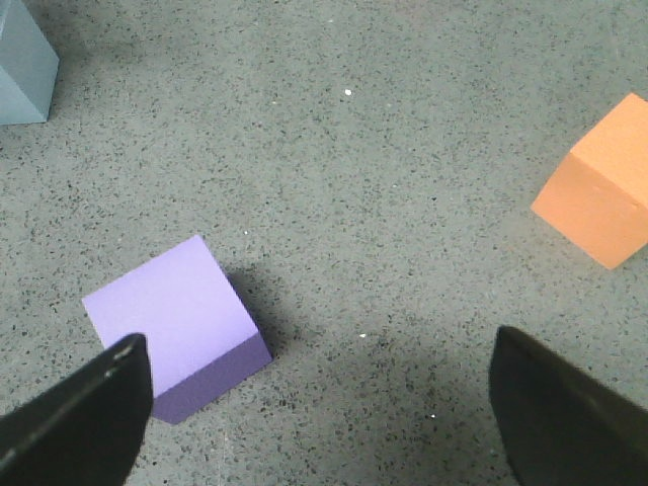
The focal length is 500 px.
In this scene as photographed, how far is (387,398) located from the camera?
10.55 inches

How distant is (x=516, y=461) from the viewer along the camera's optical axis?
0.105m

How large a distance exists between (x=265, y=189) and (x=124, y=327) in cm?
13.4

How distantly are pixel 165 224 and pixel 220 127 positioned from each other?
0.081 meters

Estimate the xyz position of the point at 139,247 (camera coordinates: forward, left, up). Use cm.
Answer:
(30.9, 11.2, -1.0)

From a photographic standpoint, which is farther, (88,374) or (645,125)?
(645,125)

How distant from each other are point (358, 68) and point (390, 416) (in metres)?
0.245

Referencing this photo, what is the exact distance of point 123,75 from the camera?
0.372 meters

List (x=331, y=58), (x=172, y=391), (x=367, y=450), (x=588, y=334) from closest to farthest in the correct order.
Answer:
(x=172, y=391) < (x=367, y=450) < (x=588, y=334) < (x=331, y=58)

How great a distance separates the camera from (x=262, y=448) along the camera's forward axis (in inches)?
10.14

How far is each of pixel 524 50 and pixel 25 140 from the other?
0.366m

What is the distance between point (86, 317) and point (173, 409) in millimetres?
89

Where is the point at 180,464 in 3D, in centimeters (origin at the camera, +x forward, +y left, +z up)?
(25.5, 7.1, -11.8)

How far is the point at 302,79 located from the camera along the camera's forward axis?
368 mm

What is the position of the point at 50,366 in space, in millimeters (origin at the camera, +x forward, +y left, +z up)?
(277, 149, -74)

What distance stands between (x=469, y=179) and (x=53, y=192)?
0.892 feet

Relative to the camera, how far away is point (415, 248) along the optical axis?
0.307m

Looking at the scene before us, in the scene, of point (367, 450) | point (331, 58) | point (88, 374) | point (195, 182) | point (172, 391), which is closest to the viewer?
point (88, 374)

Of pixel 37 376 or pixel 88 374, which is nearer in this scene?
pixel 88 374

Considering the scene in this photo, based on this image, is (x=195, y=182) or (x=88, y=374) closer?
(x=88, y=374)

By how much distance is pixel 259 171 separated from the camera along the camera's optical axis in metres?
0.333

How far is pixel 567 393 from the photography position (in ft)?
0.282

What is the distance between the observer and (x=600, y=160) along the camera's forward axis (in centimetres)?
26.1
